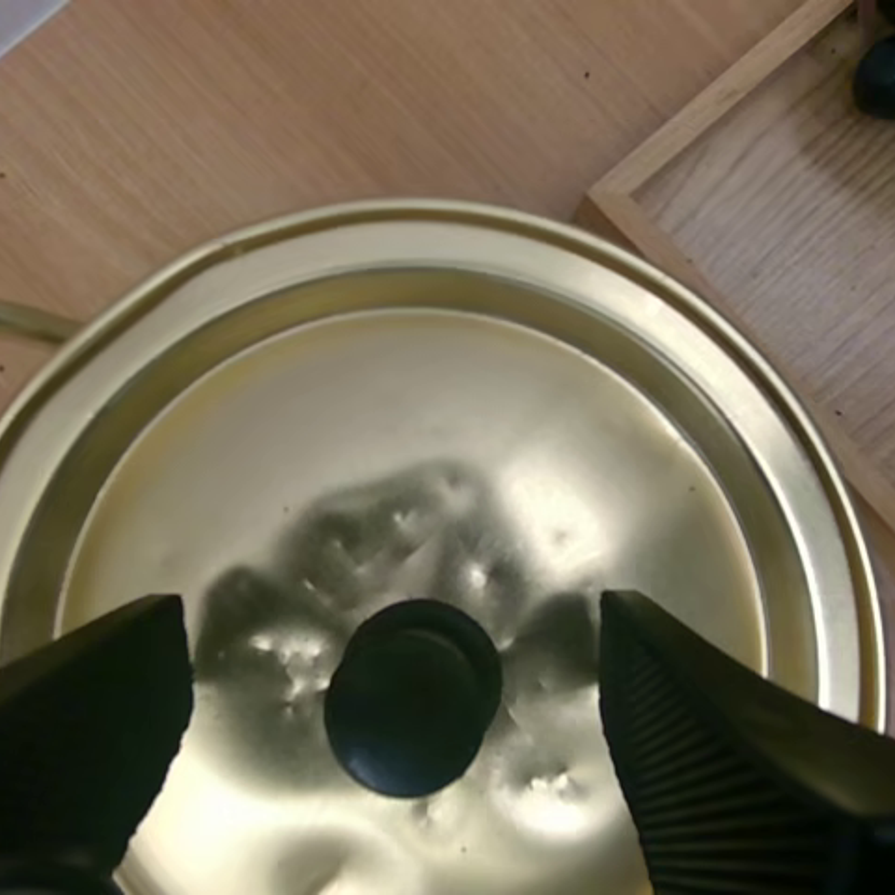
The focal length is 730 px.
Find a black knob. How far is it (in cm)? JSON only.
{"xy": [413, 698], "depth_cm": 10.2}
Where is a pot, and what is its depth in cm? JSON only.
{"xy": [364, 409], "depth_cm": 13.4}
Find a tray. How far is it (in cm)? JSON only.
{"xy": [877, 252], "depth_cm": 20.3}
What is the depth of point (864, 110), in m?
0.191
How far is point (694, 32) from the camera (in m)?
0.215
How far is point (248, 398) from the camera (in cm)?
13.5
